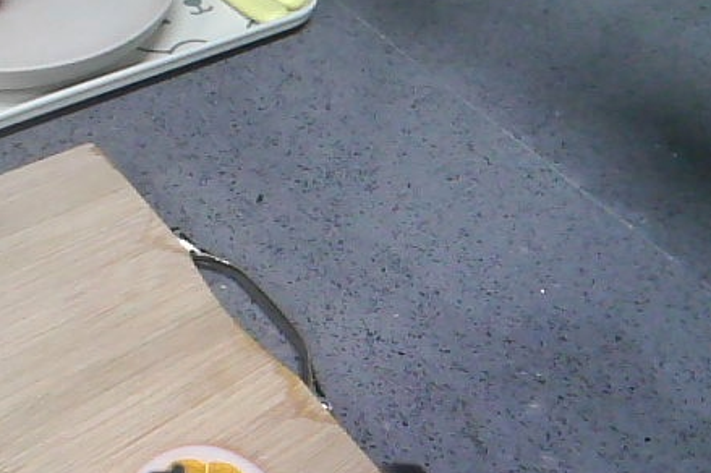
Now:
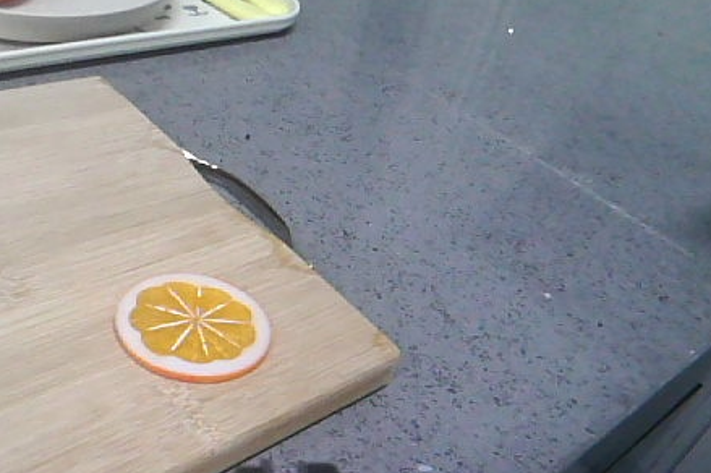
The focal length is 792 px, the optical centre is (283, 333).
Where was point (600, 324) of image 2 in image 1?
[647, 439]
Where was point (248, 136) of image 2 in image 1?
[261, 198]
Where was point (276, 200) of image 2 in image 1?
[291, 292]
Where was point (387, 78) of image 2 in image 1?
[418, 85]
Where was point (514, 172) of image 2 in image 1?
[559, 217]
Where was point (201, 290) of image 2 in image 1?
[209, 470]
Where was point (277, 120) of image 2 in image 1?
[293, 168]
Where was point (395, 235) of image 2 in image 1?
[424, 330]
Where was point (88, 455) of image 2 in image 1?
out of view
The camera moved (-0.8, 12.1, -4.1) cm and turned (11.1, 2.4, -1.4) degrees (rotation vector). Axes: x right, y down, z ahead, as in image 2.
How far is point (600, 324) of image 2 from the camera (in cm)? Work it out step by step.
Match in image 1: (647, 439)
Lens distortion: small
With the camera's turn undone = (647, 439) rotated by (-11.1, -2.4, 1.4) degrees = (619, 607)
Shift in y = 607 − 324 = 283 px
Pixels from centre = 607 − 333 = 274 px
Depth = (focal length × move down − pixels from centre × move ahead) / shift = (792 × 12.1 − 274 × (-4.1)) / 283 = (9583.2 − (-1123.4)) / 283 = 10706.6 / 283 = 37.8 cm
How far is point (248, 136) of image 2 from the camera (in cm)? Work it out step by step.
Match in image 1: (261, 198)
Lens distortion: small
With the camera's turn undone = (261, 198) rotated by (-11.1, -2.4, 1.4) degrees = (230, 352)
Shift in y = 352 − 136 = 216 px
Pixels from centre = 352 − 333 = 19 px
Depth = (focal length × move down − pixels from centre × move ahead) / shift = (792 × 12.1 − 19 × (-4.1)) / 216 = (9583.2 − (-77.9)) / 216 = 9661.1 / 216 = 44.7 cm
